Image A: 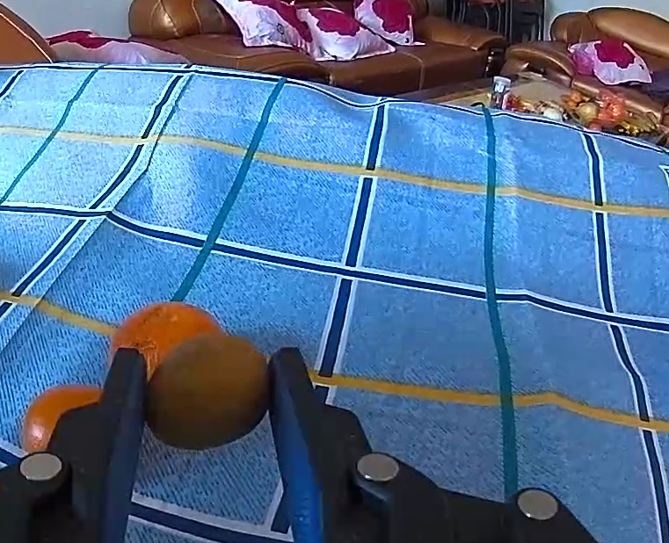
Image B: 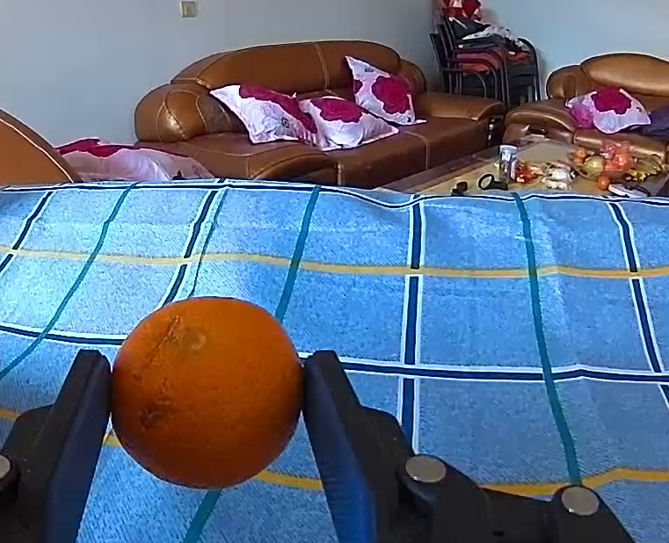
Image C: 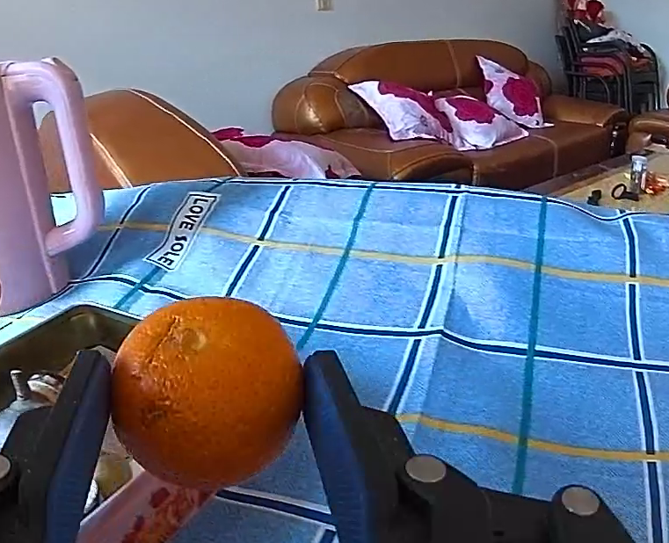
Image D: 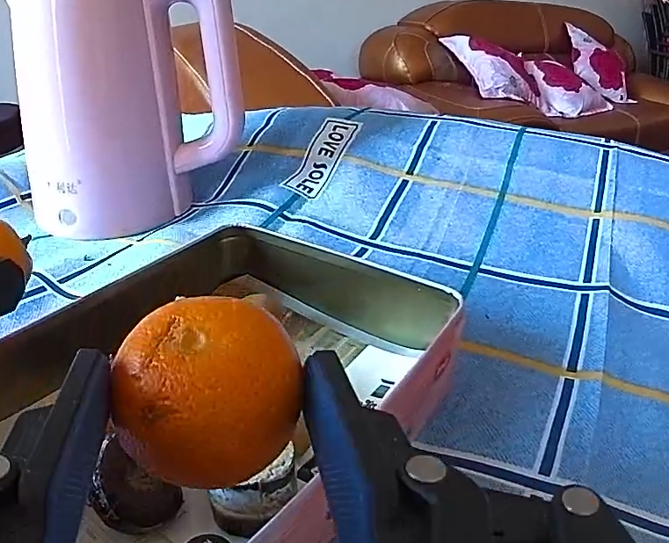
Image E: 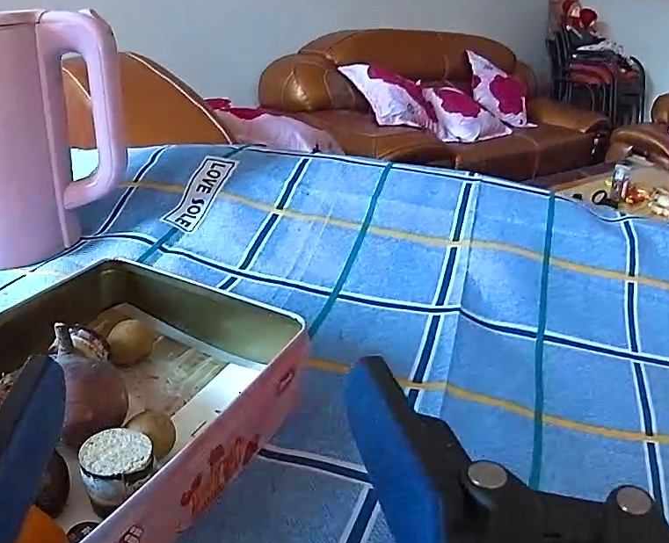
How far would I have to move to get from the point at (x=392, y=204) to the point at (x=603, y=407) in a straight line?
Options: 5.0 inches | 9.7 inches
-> 9.7 inches
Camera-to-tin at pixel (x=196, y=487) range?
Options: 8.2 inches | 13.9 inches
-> 8.2 inches
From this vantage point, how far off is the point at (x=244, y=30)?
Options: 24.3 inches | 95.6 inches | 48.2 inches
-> 95.6 inches
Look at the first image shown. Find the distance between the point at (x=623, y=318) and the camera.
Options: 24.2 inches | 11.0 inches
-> 11.0 inches
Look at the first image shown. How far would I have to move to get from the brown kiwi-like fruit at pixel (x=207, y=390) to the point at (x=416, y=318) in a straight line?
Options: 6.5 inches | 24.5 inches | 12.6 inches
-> 6.5 inches
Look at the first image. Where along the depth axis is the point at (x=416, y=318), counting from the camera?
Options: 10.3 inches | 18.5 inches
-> 10.3 inches
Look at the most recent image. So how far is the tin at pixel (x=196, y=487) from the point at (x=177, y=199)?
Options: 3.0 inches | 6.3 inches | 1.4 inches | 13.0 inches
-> 13.0 inches
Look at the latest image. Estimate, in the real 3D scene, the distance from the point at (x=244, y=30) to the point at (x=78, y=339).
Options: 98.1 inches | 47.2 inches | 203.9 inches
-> 98.1 inches
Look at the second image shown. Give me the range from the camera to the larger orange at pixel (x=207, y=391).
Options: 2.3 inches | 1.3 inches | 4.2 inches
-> 4.2 inches
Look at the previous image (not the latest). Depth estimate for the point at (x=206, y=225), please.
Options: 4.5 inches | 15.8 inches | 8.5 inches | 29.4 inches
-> 15.8 inches
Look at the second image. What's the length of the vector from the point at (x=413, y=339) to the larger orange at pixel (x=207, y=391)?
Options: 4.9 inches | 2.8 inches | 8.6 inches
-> 8.6 inches
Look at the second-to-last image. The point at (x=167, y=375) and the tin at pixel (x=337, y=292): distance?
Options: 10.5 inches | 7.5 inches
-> 7.5 inches
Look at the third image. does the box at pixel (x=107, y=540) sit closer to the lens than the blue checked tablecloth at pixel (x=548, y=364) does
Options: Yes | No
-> Yes
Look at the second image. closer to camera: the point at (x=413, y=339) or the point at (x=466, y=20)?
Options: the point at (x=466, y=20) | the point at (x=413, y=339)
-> the point at (x=413, y=339)
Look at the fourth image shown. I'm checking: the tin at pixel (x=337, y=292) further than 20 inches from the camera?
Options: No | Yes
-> No
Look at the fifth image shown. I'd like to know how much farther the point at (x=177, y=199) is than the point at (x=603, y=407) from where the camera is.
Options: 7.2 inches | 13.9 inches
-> 7.2 inches
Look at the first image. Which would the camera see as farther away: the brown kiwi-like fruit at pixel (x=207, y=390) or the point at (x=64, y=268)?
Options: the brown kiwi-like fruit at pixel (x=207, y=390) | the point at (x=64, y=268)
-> the point at (x=64, y=268)
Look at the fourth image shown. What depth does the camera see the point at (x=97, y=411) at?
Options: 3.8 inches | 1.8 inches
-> 3.8 inches
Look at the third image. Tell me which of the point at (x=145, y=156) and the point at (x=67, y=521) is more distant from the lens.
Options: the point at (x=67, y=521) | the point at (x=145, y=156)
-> the point at (x=145, y=156)
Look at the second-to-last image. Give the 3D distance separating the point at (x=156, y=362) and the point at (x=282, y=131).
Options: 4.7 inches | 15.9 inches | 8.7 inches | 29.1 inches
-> 15.9 inches
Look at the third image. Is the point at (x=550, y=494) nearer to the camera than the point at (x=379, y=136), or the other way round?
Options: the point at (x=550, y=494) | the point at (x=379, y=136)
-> the point at (x=550, y=494)
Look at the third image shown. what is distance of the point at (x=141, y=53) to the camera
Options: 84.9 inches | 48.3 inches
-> 84.9 inches
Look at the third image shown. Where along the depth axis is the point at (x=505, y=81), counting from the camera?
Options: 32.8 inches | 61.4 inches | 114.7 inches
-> 114.7 inches
